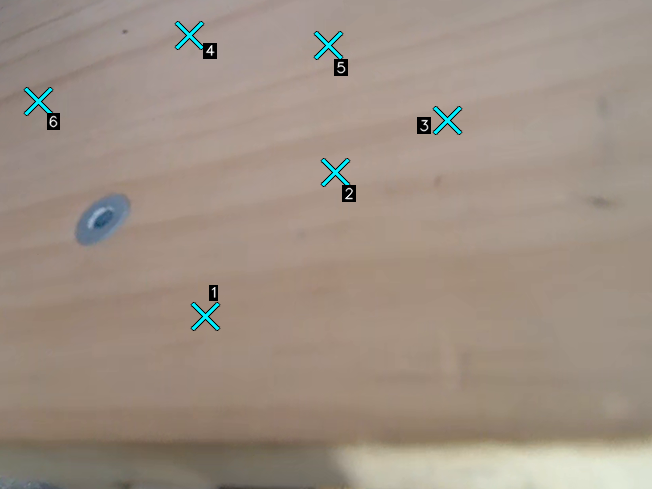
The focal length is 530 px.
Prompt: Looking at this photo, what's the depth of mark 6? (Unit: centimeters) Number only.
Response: 12.4

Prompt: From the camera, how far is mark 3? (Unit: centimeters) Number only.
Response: 7.2

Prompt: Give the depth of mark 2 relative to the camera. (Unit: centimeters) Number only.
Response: 7.3

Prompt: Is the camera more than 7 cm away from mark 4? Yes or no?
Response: yes

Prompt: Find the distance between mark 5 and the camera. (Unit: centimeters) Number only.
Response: 9.3

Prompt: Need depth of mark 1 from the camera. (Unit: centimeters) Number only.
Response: 6.5

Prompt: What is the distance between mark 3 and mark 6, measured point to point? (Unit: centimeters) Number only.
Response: 10.3

